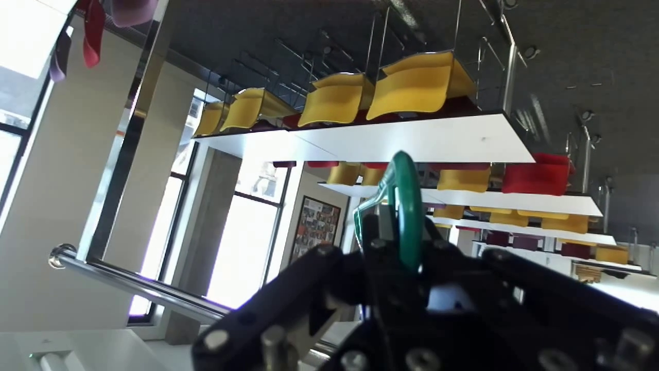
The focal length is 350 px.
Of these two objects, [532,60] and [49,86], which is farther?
[49,86]

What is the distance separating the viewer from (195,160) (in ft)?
13.962

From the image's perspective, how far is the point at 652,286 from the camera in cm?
663.5

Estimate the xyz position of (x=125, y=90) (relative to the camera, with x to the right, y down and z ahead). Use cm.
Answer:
(-198.9, -94.3, 353.5)

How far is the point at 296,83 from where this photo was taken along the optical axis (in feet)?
11.676

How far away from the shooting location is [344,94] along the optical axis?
2228 millimetres

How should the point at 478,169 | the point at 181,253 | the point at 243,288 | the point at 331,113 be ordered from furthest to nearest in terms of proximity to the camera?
the point at 243,288, the point at 181,253, the point at 478,169, the point at 331,113

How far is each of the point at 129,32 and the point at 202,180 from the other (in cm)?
164.9

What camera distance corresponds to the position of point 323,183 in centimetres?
495.3

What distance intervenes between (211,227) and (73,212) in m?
1.334

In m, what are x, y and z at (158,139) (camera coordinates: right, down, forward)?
(-1.787, -0.493, 3.809)

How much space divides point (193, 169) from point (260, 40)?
1965mm

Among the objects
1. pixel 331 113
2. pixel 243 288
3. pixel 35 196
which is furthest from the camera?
pixel 243 288

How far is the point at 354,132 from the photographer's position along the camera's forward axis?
241.0cm

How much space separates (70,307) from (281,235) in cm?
259.1

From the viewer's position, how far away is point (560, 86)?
8.664 feet

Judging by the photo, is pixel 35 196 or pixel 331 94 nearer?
pixel 331 94

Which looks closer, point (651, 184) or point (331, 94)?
point (331, 94)

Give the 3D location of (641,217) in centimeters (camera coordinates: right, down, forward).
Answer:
(509.3, 51.8, 566.6)

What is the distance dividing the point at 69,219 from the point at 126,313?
1117 mm

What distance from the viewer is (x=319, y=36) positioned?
266.2 cm

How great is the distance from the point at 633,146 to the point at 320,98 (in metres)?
3.144

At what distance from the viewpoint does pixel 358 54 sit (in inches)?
109.84
